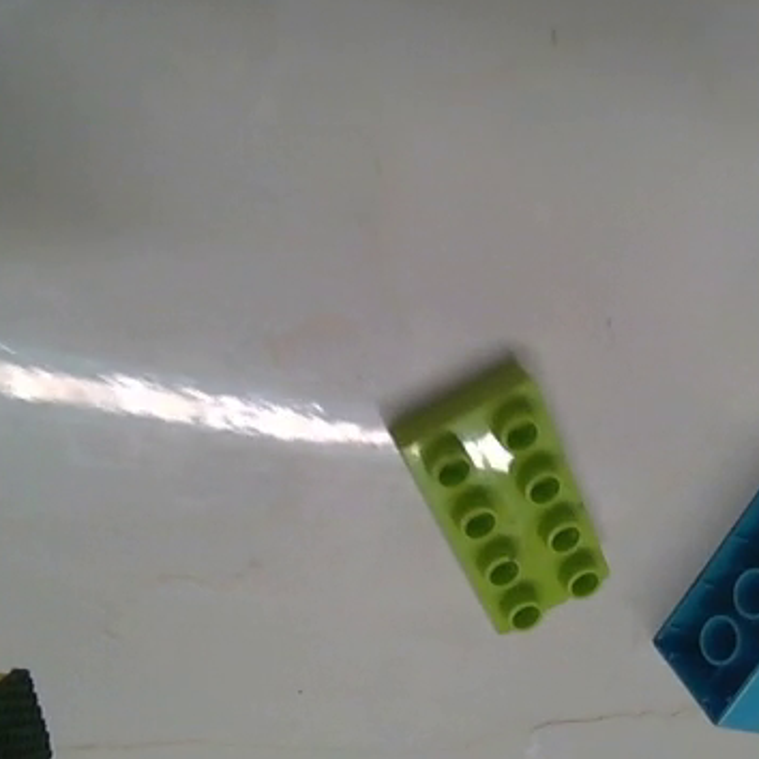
Relative to the camera, the light green lego sits at a depth of 0.180 meters.
For the light green lego, the width is 0.031 meters.
